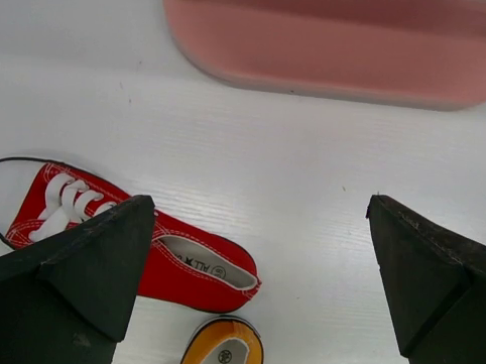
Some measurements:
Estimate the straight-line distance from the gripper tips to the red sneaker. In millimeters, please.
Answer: ~264 mm
